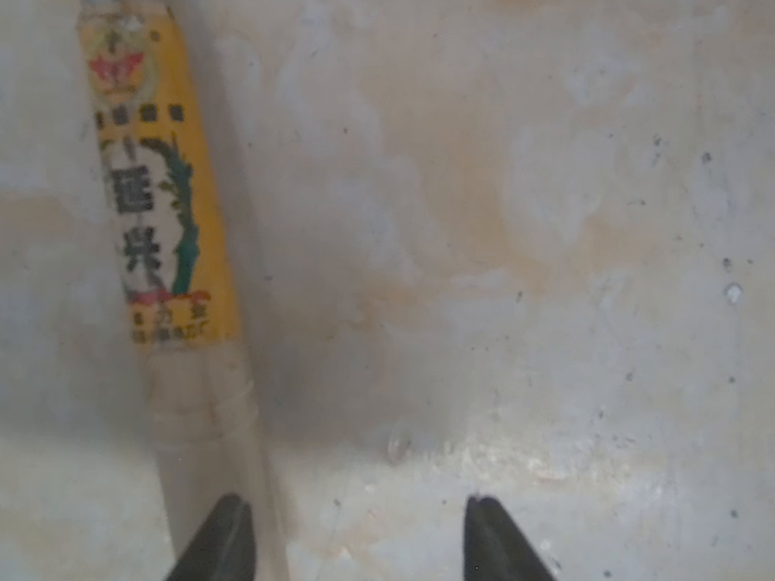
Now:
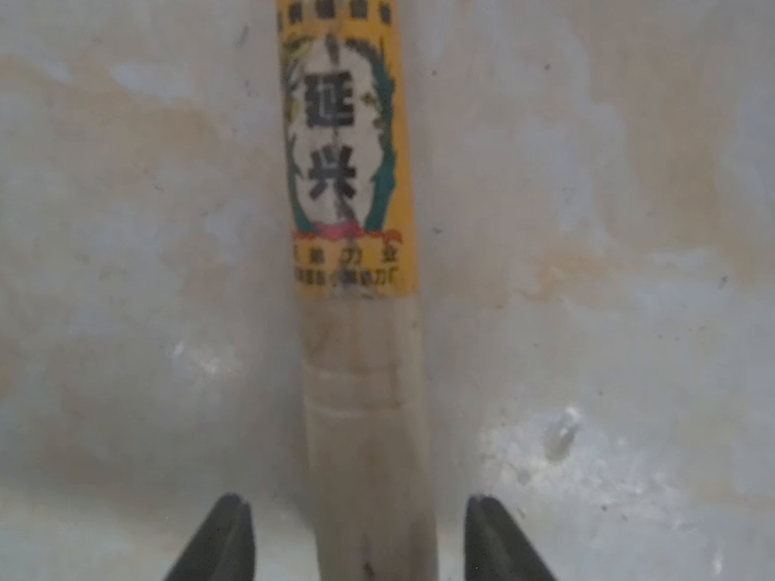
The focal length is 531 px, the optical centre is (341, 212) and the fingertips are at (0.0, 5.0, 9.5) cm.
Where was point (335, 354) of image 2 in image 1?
[162, 399]
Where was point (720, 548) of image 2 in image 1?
[549, 526]
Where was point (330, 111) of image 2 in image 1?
[133, 199]
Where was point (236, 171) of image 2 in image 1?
[90, 245]
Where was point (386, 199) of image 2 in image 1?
[191, 266]
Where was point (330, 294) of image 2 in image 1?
[151, 350]
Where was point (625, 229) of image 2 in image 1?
[429, 260]
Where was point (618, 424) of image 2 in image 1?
[446, 428]
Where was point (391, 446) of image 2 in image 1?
[217, 472]
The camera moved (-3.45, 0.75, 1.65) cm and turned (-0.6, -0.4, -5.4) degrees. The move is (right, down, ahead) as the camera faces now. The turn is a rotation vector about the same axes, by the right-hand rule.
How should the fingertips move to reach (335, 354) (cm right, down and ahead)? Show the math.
In image 1: (162, 399)
Lens distortion: small
With the camera's turn undone = (162, 399) rotated by (0.6, 0.4, 5.4) degrees = (150, 375)
Parallax in x = 150 - 335 = -185 px
Pixels from centre = 150 - 341 = -191 px
Depth = (focal length * move right - pixels from centre * move ahead) / parallax = (531 * (-3.45) - (-191) * 1.65) / (-185) = (-1831.95 - (-315.15)) / (-185) = -1516.8 / (-185) = 8.2 cm
Right of the camera = (x - centre x) * depth / focal length = (335 - 341) * 8.2 / 531 = -0.1 cm
Down from the camera = (y - centre y) * depth / focal length = (354 - 212) * 8.2 / 531 = 2.2 cm
From the fingertips = (right, down, depth) - fingertips = (-0.1, 2.2, 8.2) - (0.0, 5.0, 9.5) = (-0.1, -2.8, -1.3) cm
Between the fingers? no
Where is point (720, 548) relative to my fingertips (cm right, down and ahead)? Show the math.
In image 1: (549, 526)
Lens distortion: small
With the camera's turn undone = (549, 526) rotated by (0.6, 0.4, 5.4) degrees = (522, 538)
Parallax in x = 522 - 720 = -198 px
Pixels from centre = 522 - 341 = 181 px
Depth = (focal length * move right - pixels from centre * move ahead) / parallax = (531 * (-3.45) - 181 * 1.65) / (-198) = (-1831.95 - 298.65) / (-198) = -2130.6 / (-198) = 10.8 cm
Right of the camera ≈ 7.7 cm
Down from the camera ≈ 6.4 cm
From the fingertips = (right, down, depth) - fingertips = (7.7, 6.4, 10.8) - (0.0, 5.0, 9.5) = (7.7, 1.4, 1.3) cm
Between the fingers? no
